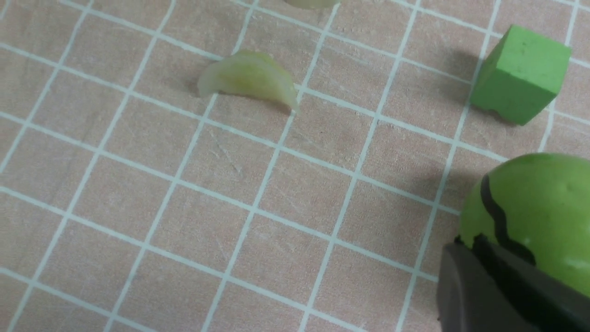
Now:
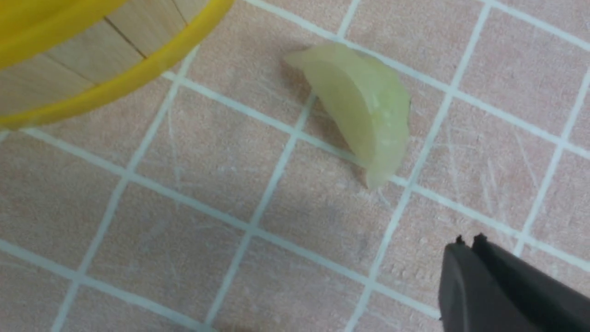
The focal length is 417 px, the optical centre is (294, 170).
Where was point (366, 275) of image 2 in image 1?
[320, 38]
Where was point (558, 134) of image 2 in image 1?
out of view
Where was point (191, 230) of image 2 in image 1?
[217, 18]
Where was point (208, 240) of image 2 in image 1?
[226, 23]
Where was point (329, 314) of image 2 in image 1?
[299, 60]
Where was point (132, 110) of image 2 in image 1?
out of view
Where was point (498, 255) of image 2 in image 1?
on the gripper
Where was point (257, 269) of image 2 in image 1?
[255, 37]
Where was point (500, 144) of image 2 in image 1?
out of view
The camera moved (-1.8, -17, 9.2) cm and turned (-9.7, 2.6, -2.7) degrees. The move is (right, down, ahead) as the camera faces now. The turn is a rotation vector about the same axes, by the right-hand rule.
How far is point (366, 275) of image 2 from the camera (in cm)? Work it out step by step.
In image 1: (320, 38)
Lens distortion: small
Without the rotation = (320, 38) rotated by (9.7, -2.6, 2.7) degrees = (311, -43)
Parallax in y = -43 − 275 = -318 px
Pixels from centre = -43 − 170 = -213 px
Depth = (focal length × move down − pixels from centre × move ahead) / parallax = (417 × (-17) − (-213) × 9.2) / (-318) = (-7089 − (-1959.6)) / (-318) = -5129.4 / (-318) = 16.1 cm
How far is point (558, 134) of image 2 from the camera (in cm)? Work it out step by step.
In image 1: out of view, so can't triangulate
Depth by eye ≈ 17.0 cm
